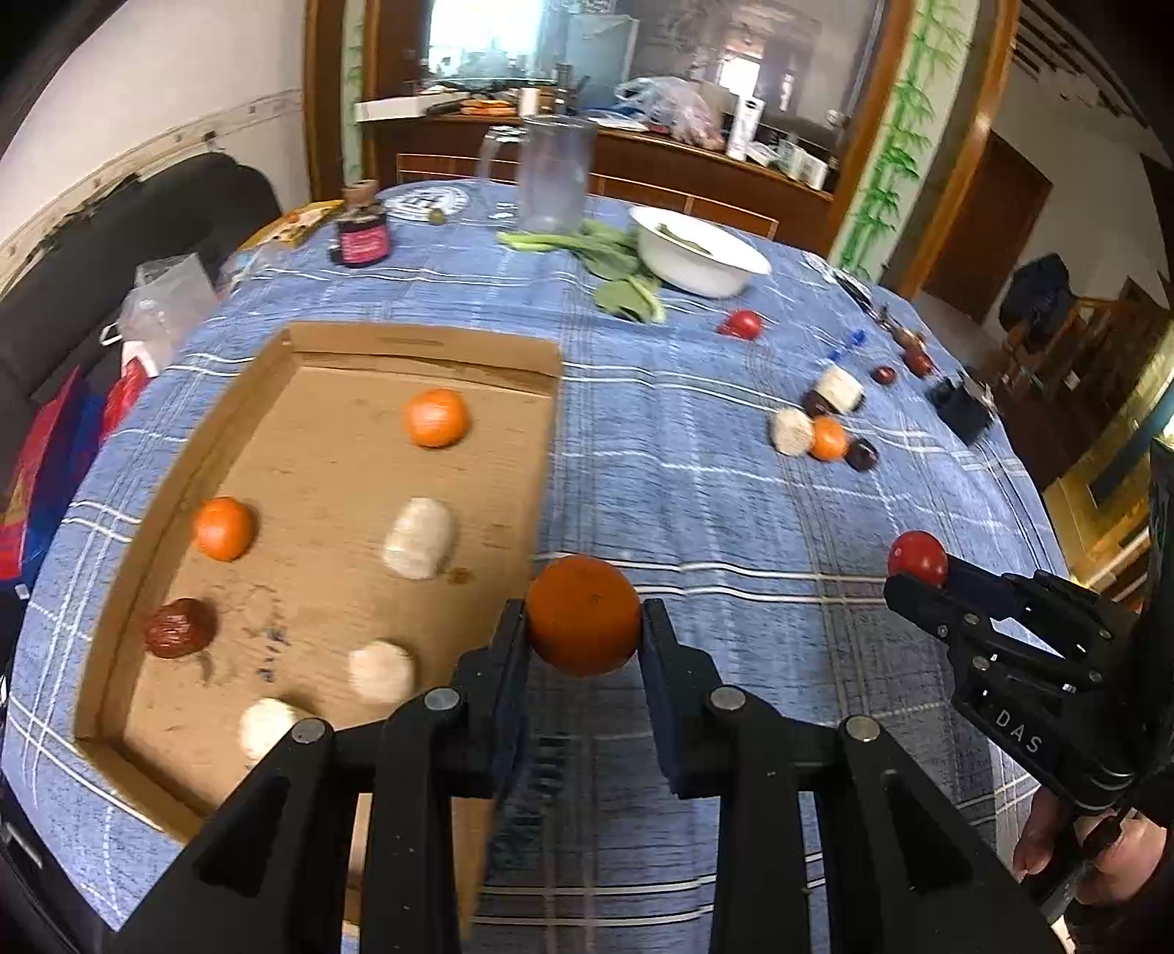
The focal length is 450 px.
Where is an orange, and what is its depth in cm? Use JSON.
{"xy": [580, 604], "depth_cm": 10.8}
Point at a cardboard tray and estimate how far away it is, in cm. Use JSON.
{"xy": [303, 439], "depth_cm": 23.9}
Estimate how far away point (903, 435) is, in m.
0.339
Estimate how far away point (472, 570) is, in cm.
20.8
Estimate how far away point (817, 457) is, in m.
0.300
